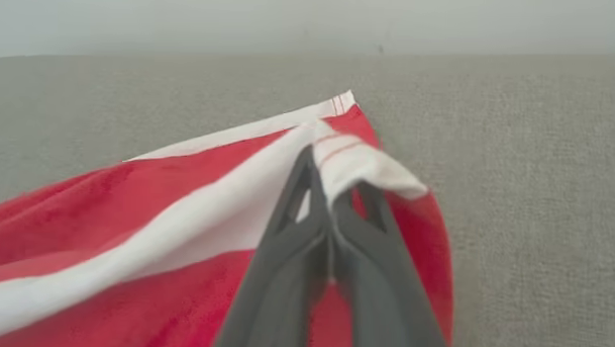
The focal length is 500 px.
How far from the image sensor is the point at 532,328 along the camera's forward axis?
0.21 meters

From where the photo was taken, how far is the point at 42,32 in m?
0.74

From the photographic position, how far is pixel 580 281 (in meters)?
0.22

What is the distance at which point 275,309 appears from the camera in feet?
0.24

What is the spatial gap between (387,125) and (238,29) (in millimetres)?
339

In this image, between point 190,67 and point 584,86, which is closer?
point 584,86

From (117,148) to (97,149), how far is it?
20 millimetres

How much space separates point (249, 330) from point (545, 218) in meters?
0.22

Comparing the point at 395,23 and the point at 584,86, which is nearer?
the point at 584,86

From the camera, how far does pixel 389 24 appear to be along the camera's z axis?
1.711 feet

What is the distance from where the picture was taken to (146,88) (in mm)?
449

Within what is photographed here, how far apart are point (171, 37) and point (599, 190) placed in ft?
1.82

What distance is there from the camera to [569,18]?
1.461ft

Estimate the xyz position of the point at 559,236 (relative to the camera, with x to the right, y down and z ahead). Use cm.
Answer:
(12.4, 3.1, 23.6)

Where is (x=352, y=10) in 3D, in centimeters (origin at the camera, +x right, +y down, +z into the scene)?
(4.9, -17.7, 52.8)

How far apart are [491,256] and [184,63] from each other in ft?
1.13

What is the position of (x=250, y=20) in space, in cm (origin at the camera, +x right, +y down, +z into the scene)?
(-6.7, -18.2, 58.8)

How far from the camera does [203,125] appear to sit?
0.38 meters

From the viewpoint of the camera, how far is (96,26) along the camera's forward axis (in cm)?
68.8

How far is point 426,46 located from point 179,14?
310mm
